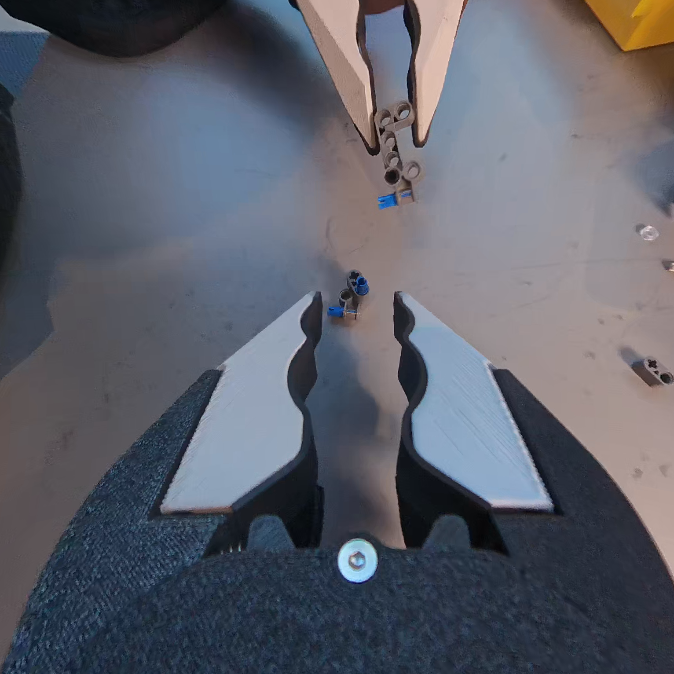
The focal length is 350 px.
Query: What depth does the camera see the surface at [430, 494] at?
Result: Its depth is about 0.070 m.
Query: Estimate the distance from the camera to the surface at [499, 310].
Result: Estimated at 0.176 m.
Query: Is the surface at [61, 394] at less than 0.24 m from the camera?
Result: Yes.
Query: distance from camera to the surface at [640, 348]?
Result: I'd estimate 0.164 m.
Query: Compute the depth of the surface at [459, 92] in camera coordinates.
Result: Estimated at 0.227 m.
